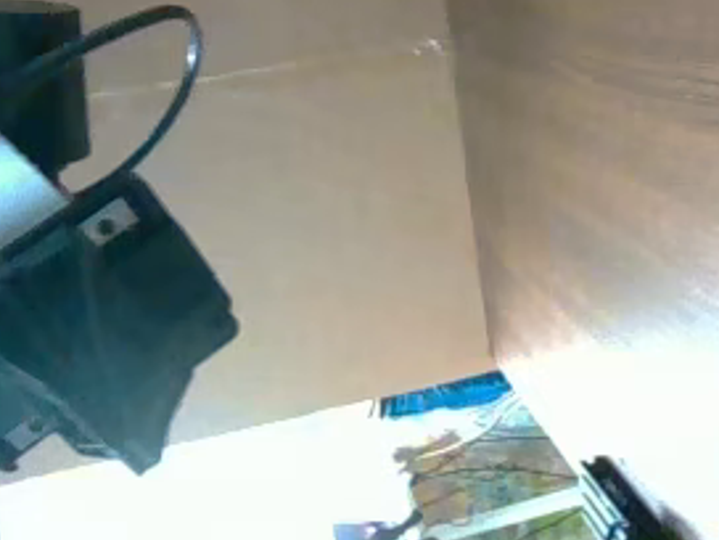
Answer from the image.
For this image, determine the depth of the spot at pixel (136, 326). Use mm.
300

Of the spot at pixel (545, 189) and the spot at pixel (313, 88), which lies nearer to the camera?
spot at pixel (545, 189)

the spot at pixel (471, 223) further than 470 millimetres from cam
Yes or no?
Yes.

